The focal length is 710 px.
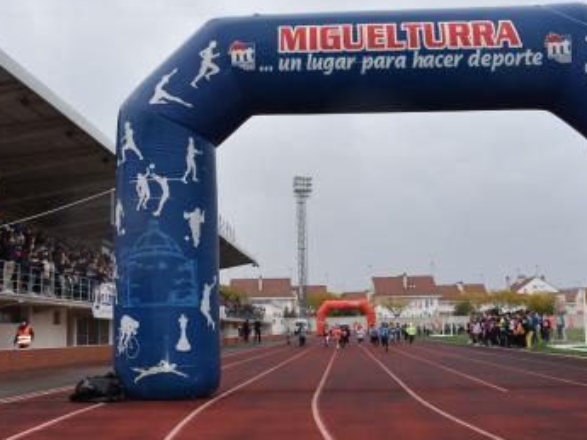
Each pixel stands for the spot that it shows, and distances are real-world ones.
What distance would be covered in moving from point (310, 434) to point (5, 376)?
1446cm

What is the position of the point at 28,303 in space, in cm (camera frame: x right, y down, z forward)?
(-861, 269, 2301)

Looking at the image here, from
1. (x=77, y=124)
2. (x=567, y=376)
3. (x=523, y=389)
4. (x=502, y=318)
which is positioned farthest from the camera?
(x=502, y=318)

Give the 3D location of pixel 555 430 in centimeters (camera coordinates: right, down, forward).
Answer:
(259, 208, 725)

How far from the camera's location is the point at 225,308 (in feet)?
203

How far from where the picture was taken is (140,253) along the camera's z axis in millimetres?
10405

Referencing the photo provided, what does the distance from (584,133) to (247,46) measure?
18.2 feet

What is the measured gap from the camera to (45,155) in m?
23.2

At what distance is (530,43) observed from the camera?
10.9 metres

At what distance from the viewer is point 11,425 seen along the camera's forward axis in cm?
817

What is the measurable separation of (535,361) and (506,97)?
12.7 m

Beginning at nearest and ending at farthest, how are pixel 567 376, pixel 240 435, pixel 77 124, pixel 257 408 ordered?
pixel 240 435, pixel 257 408, pixel 567 376, pixel 77 124

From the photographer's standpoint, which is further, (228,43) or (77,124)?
(77,124)

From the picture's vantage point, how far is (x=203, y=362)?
1041 cm

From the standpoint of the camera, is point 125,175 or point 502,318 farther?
point 502,318

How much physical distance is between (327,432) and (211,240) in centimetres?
437

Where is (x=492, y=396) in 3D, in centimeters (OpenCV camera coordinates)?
(295, 262, 1083)

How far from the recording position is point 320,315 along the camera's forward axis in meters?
71.4

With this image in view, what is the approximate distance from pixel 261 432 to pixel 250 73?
571cm

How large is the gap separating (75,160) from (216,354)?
609 inches

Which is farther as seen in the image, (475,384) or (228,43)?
(475,384)

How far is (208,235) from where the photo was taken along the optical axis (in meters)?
10.8

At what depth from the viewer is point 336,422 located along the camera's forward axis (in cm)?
805
